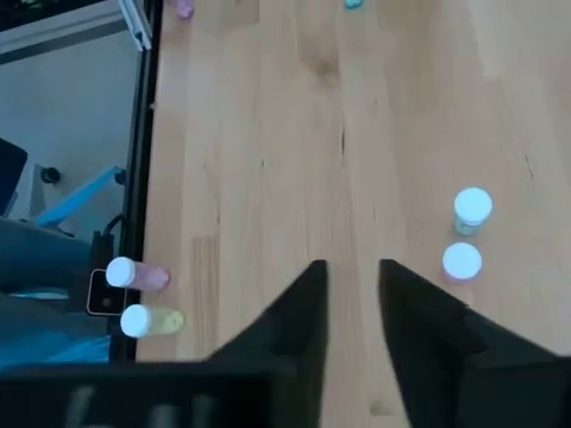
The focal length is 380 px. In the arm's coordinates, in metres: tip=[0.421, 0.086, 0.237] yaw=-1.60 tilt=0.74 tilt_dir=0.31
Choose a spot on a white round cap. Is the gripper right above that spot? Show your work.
White round cap: pixel (463, 262)
Where the gripper would land: (418, 319)
Offset right in the image: about 0.038 m
Offset up in the image: about 0.036 m
Image right, in the arm's axes = (cos(yaw), sin(yaw)) = (cos(-1.60), sin(-1.60)) = (-0.029, -1.000)
Image up, in the arm's axes = (-sin(yaw), cos(yaw)) = (1.000, -0.029)
Move = offset right * image right + offset up * image up = 0.038 * (-0.029, -1.000) + 0.036 * (1.000, -0.029) = (0.035, -0.039) m
Target = tip + move = (0.421, 0.086) + (0.035, -0.039) = (0.456, 0.047) m
Length of the move = sqrt(0.035^2 + (-0.039)^2) = 0.052 m
Lined up (within 0.02 m)? 0.052 >= 0.02, so no
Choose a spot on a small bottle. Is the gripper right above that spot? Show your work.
Small bottle: pixel (130, 274)
Where the gripper would land: (418, 319)
Offset right in the image: about -0.249 m
Offset up in the image: about 0.040 m
Image right, in the arm's axes = (cos(yaw), sin(yaw)) = (cos(-1.60), sin(-1.60)) = (-0.029, -1.000)
Image up, in the arm's axes = (-sin(yaw), cos(yaw)) = (1.000, -0.029)
Move = offset right * image right + offset up * image up = -0.249 * (-0.029, -1.000) + 0.040 * (1.000, -0.029) = (0.047, 0.248) m
Target = tip + move = (0.421, 0.086) + (0.047, 0.248) = (0.468, 0.334) m
Length of the move = sqrt(0.047^2 + 0.248^2) = 0.252 m
Lined up (within 0.02 m)? 0.252 >= 0.02, so no
